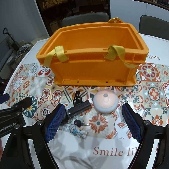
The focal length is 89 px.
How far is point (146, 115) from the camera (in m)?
0.217
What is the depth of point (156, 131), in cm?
5.9
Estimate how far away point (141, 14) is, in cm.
62.3
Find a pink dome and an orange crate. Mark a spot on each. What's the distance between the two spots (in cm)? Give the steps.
Pink dome: at (105, 101), depth ≈ 22.9 cm
Orange crate: at (94, 67), depth ≈ 22.9 cm
Offset in the image plane ≈ 9.5 cm
Depth offset = 22.9 - 22.9 = 0.0 cm
Straight-line distance = sqrt(offset in the image plane^2 + depth offset^2) = sqrt(9.5^2 + 0.0^2) = 9.5 cm
